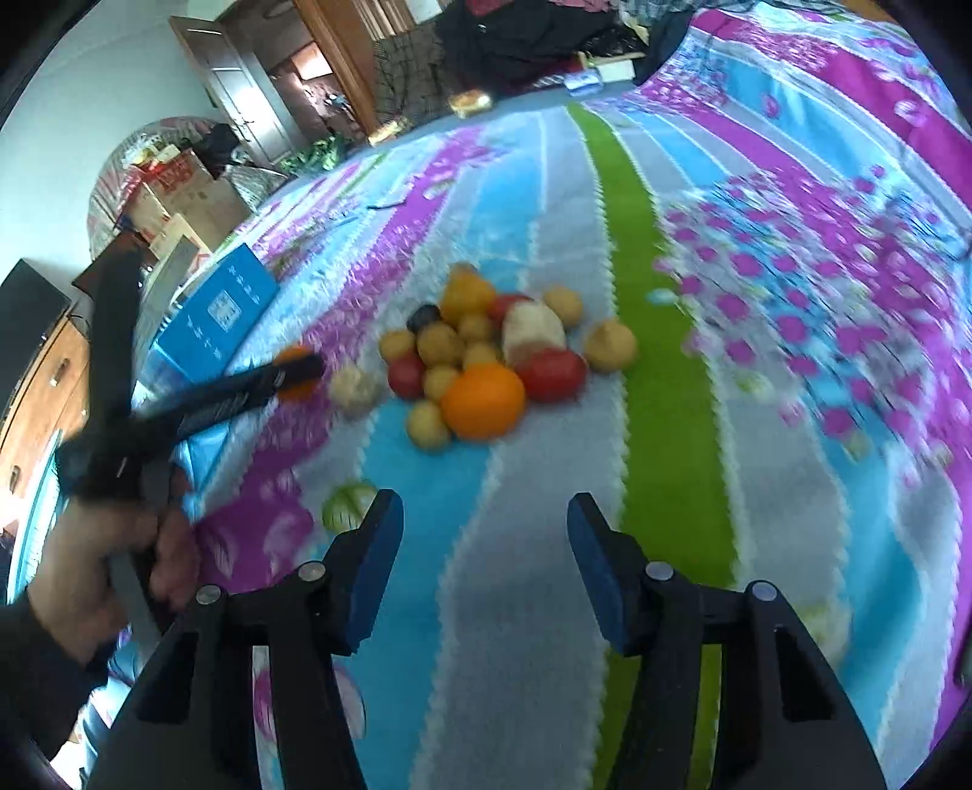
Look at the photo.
Q1. Is the blue box at pixel (204, 335) neither left of the centre nor in the exact middle of the photo?
A1. No

Q2. Would a sleeve tailored to the blue box at pixel (204, 335) be too loose on the small tan fruit at pixel (426, 429)?
A2. Yes

